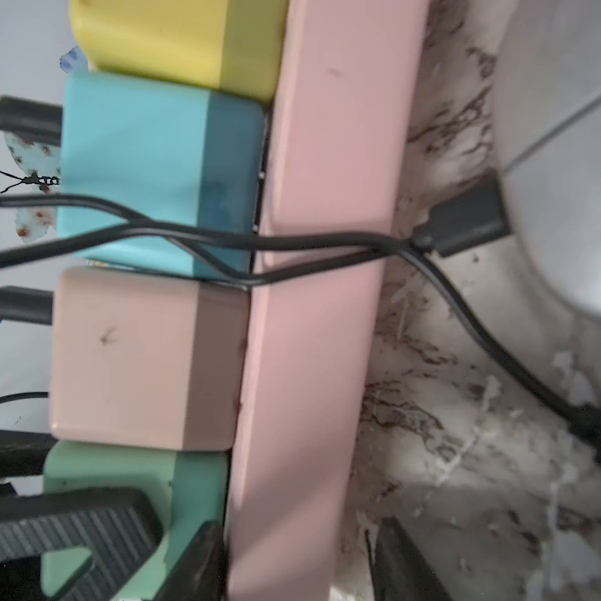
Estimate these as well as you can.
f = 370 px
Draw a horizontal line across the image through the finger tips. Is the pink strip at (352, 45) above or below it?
Above.

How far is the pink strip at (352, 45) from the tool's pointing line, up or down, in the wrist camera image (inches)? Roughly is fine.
Up 4 in.

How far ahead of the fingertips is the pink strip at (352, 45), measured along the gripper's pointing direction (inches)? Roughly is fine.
About 1 in.

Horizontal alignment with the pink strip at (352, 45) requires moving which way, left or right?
Right.

